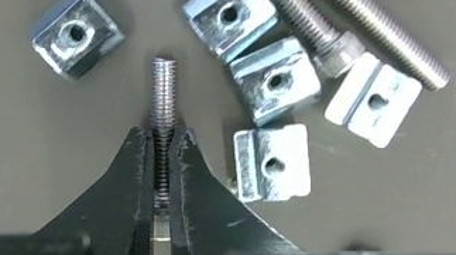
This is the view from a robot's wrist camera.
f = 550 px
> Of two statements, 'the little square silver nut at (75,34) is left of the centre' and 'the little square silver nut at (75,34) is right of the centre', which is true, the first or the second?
the first
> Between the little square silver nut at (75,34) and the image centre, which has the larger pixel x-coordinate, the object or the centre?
the centre
